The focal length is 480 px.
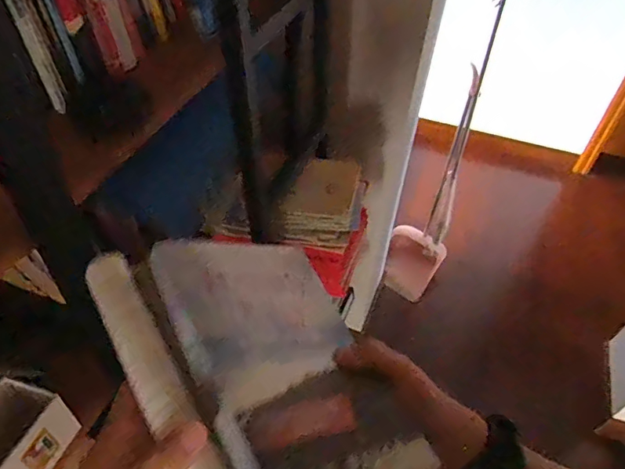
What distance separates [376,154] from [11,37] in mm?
818

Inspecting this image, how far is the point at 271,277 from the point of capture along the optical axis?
361 mm

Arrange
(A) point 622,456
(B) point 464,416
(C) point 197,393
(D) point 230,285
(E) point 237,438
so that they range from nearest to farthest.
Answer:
(E) point 237,438 → (C) point 197,393 → (D) point 230,285 → (B) point 464,416 → (A) point 622,456

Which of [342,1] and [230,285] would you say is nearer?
[230,285]

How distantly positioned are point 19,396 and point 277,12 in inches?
30.64

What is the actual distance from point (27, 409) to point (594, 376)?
1843 mm

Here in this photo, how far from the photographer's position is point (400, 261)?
75.42 inches

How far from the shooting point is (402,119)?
114.2 centimetres

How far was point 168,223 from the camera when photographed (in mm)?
887

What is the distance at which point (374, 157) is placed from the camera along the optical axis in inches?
48.14

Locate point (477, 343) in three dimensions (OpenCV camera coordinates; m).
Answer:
(0.642, 0.423, 1.837)

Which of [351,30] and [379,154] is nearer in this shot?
[351,30]

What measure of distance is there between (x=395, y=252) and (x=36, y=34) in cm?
154.0

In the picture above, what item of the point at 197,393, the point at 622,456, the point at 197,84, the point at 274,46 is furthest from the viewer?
the point at 622,456

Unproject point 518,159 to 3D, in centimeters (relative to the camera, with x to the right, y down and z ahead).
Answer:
(104.9, -37.6, 246.9)

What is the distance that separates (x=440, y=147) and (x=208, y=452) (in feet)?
7.90

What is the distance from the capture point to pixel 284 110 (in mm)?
1036

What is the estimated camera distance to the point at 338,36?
1.04 m

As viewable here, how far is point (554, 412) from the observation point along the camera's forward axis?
1.76 meters

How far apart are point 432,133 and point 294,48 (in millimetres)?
1602

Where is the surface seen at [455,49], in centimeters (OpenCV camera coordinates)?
(55.4, -71.2, 191.4)

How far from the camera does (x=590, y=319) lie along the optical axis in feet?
6.00

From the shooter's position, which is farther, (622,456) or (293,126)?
(622,456)
